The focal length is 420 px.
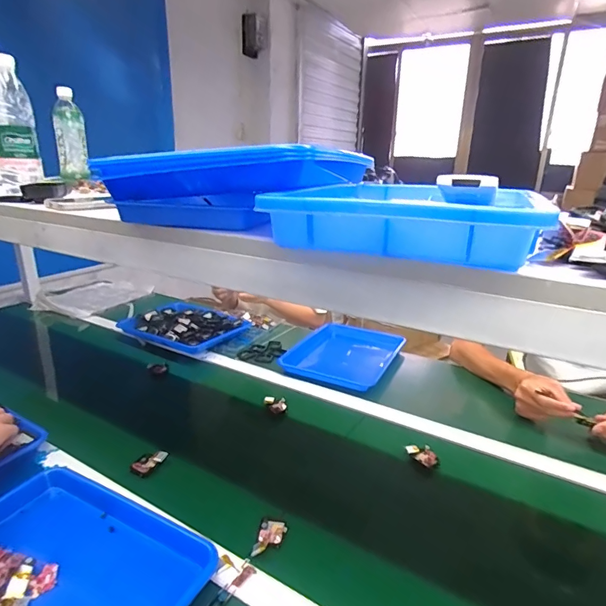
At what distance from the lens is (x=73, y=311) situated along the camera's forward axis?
51.74 inches

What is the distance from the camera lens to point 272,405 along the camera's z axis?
846 millimetres

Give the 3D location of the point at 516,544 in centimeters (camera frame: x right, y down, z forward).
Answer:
(52.6, 59.4, 103.6)

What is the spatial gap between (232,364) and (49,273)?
1398 mm

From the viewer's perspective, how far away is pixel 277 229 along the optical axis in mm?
351

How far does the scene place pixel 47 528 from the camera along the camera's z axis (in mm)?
563

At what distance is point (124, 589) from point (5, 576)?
13.2 cm

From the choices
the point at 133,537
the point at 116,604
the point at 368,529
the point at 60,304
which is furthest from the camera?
the point at 60,304

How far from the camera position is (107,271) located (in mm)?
2133

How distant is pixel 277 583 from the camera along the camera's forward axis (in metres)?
0.513

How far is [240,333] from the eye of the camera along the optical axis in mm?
1166

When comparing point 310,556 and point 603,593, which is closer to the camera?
point 310,556

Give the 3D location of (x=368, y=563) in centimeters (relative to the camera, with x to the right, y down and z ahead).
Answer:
(8.6, 34.2, 55.1)

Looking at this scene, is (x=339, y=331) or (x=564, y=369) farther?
(x=339, y=331)

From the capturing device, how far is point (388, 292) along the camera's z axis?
0.356 m

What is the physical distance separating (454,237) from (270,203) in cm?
14.1

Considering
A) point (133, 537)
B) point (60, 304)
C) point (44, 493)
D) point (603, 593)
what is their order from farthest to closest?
point (60, 304) → point (603, 593) → point (44, 493) → point (133, 537)

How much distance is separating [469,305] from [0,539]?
0.653 meters

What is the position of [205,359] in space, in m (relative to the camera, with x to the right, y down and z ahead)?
(-0.244, 0.140, 1.052)

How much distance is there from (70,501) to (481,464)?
27.67 inches

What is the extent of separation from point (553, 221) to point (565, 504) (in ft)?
2.167

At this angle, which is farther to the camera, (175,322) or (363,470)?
(175,322)

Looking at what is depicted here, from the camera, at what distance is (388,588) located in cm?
53.4
